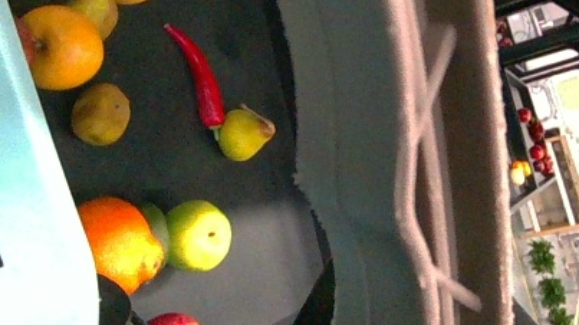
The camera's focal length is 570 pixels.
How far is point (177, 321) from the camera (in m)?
0.570
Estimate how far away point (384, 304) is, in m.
0.063
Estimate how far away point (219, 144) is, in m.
0.788
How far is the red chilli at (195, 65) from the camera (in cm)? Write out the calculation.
True size ≈ 13.4 cm
Opposite edges: (182, 31), (218, 125)
Size in the image = √((218 − 182)² + (125 − 31)²) = 101 px
Distance = focal length × true size / size in the image = 570 × 13.4 / 101 = 75.6 cm
